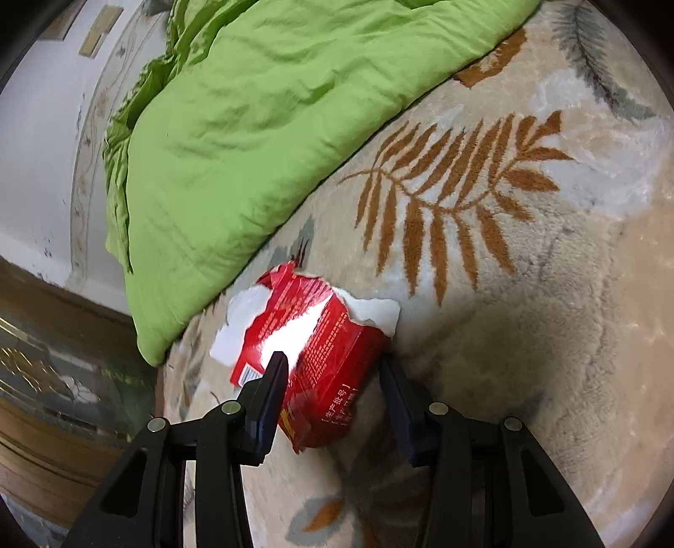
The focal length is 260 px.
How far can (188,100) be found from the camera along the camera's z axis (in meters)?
0.273

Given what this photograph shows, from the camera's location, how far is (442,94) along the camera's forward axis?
0.474 feet

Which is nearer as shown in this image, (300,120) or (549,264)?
(549,264)

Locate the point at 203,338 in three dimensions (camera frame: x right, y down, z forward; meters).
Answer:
(-0.197, 0.071, 0.358)

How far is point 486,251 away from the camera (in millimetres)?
93

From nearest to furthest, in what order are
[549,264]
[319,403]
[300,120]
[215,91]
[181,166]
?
[549,264] < [319,403] < [300,120] < [215,91] < [181,166]

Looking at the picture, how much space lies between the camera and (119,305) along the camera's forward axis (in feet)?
2.852

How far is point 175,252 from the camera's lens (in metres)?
0.336

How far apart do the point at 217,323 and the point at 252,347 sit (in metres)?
0.238

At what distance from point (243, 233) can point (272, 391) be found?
22.4 centimetres

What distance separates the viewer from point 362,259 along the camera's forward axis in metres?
0.156

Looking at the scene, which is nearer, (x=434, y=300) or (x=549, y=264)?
(x=549, y=264)

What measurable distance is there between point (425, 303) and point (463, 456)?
0.237ft

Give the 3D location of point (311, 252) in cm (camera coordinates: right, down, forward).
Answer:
(-1.7, -3.2, 20.5)

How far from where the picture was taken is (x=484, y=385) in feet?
0.260

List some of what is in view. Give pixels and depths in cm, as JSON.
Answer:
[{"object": "torn red snack wrapper", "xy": [320, 358], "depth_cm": 11.1}]

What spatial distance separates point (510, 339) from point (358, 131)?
0.196 meters

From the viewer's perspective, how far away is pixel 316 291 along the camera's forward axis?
130mm
